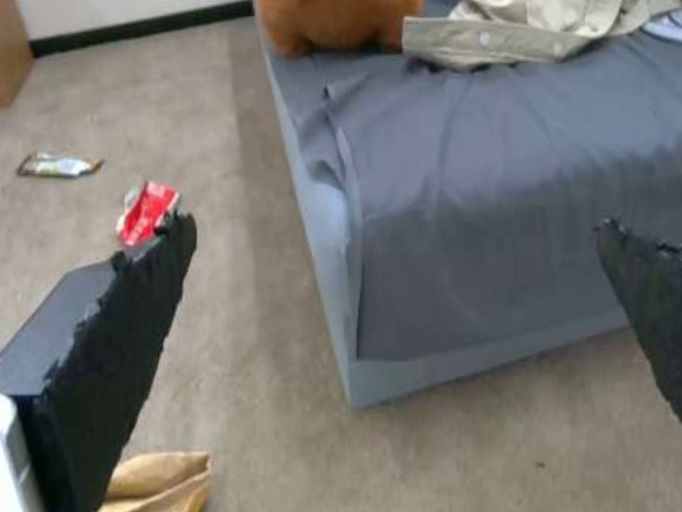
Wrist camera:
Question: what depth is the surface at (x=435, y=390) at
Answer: 76.0 centimetres

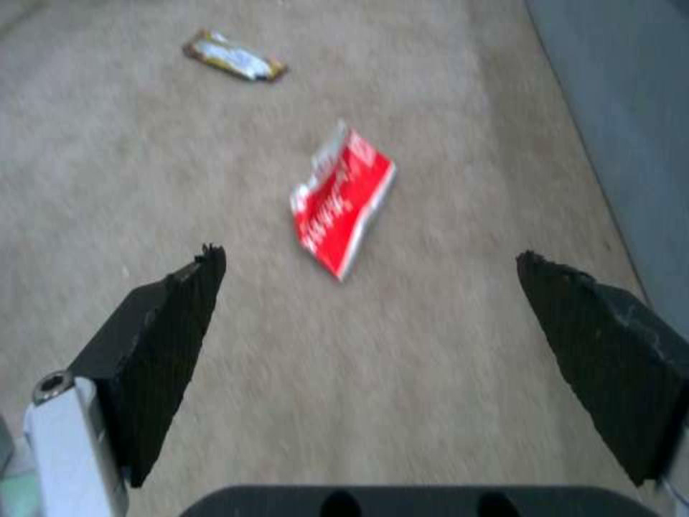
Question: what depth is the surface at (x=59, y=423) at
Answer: 6.1 centimetres

